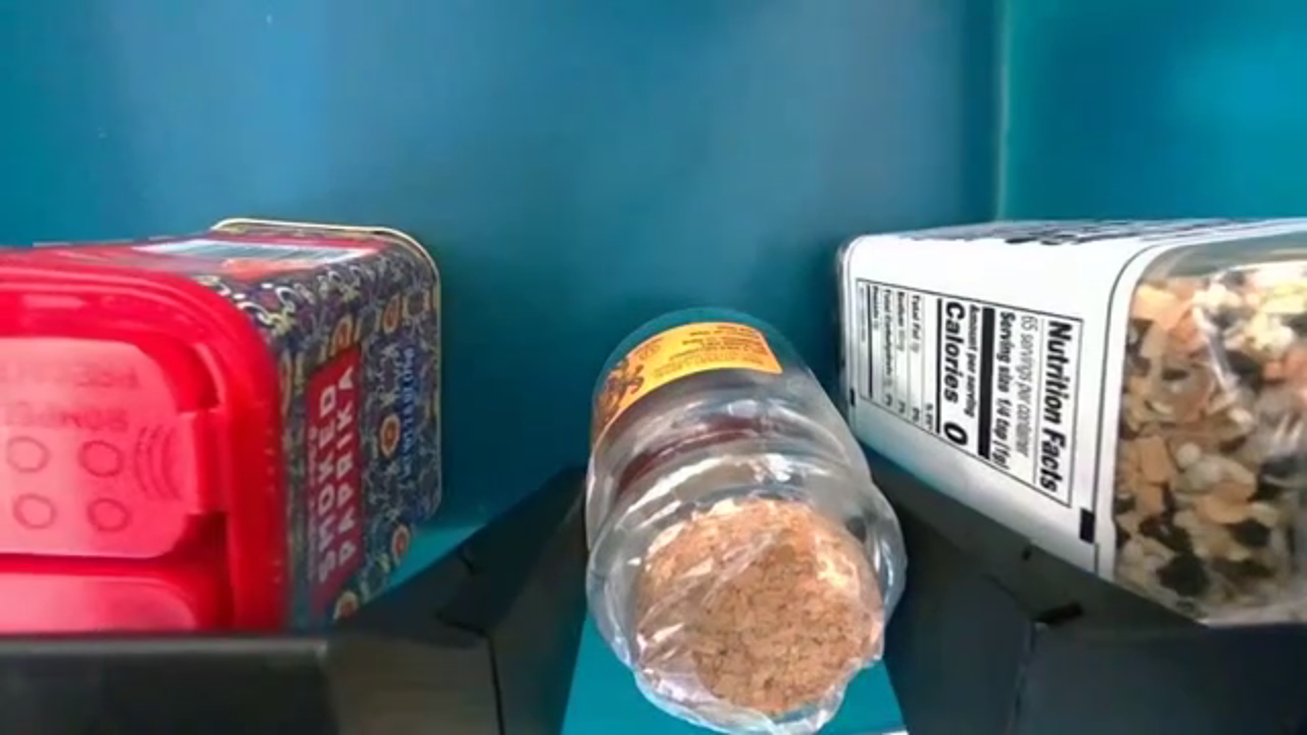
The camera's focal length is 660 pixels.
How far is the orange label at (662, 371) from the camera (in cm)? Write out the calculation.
Actual size ≈ 2.9 cm
Edge pixels: (598, 395), (763, 336)
Apparent size = sqrt((763 - 598)^2 + (395 - 336)^2) = 175 px
Depth = focal length * actual size / apparent size = 660 * 2.9 / 175 = 10.9 cm
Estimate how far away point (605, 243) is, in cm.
13.8
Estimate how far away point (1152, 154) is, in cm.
11.2
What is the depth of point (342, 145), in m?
0.130
